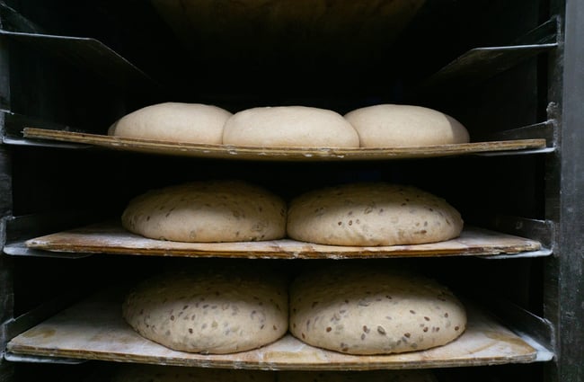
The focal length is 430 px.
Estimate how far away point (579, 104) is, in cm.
44.9
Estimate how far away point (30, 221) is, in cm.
49.3
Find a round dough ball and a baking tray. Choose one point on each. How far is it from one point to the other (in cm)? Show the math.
Round dough ball: at (373, 310), depth: about 48.7 cm
Baking tray: at (287, 351), depth: about 47.4 cm
Difference across the image: about 10.6 cm
Depth difference = 48.7 - 47.4 = 1.3 cm
Total distance = sqrt(difference across the image^2 + depth difference^2) = sqrt(10.6^2 + 1.3^2) = 10.7 cm
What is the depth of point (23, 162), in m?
0.50
